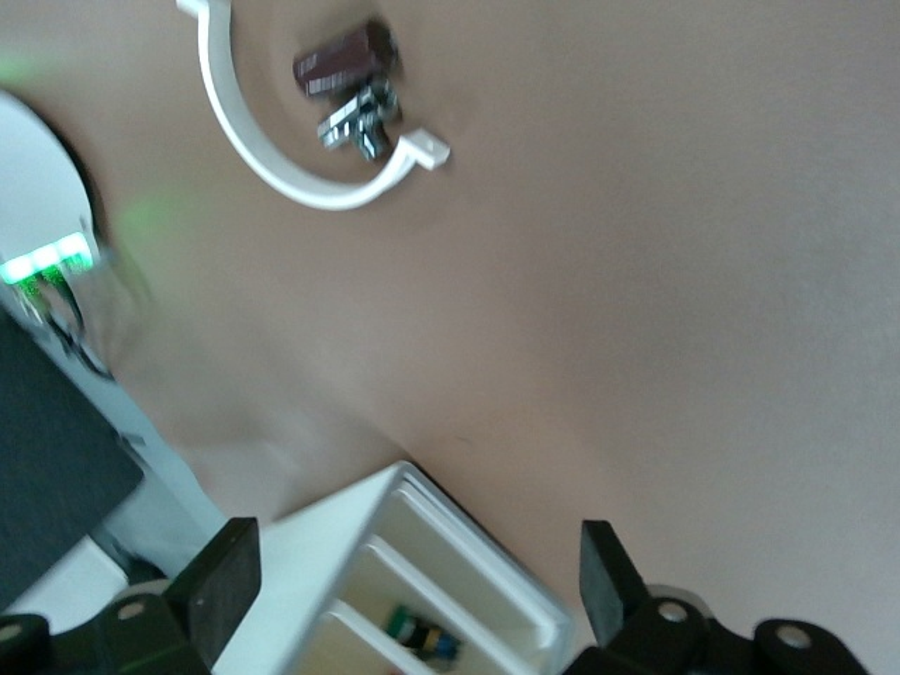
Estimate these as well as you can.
L/R offset to the white curved clip: 10.1 cm left
the white curved clip depth value: 39.6 cm
